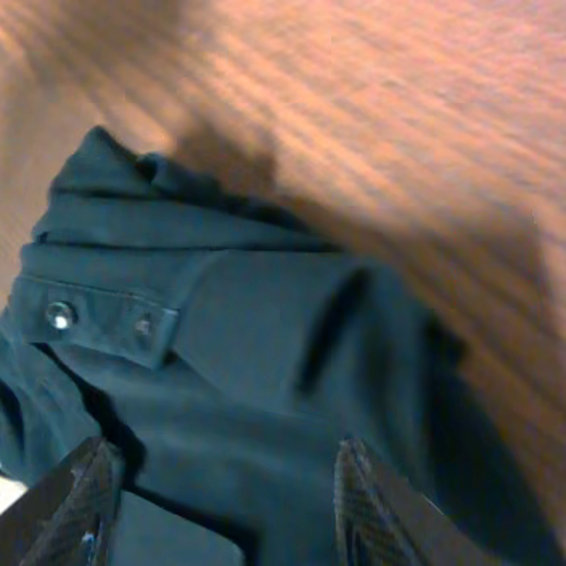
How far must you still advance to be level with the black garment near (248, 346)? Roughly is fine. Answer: Around 8cm.
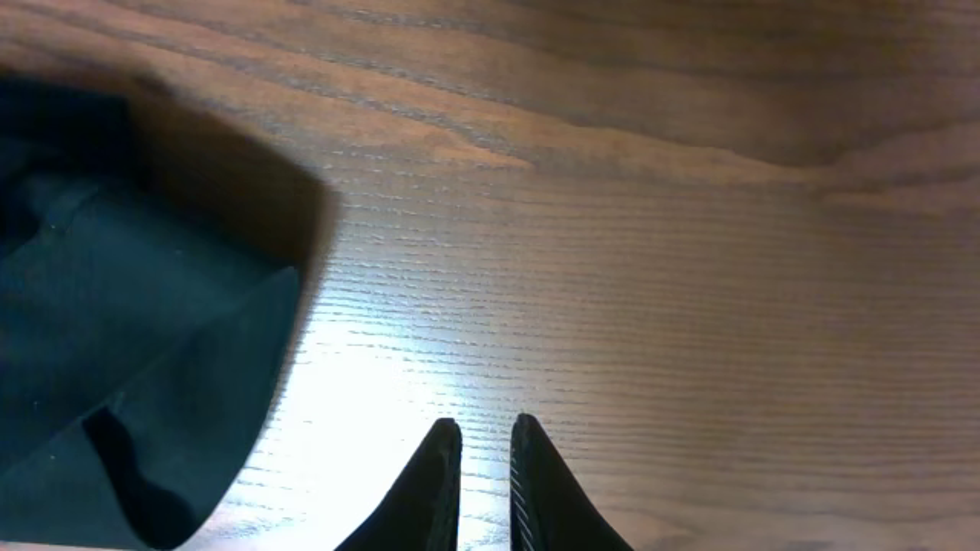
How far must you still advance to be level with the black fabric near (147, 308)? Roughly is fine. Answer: Around 9cm.
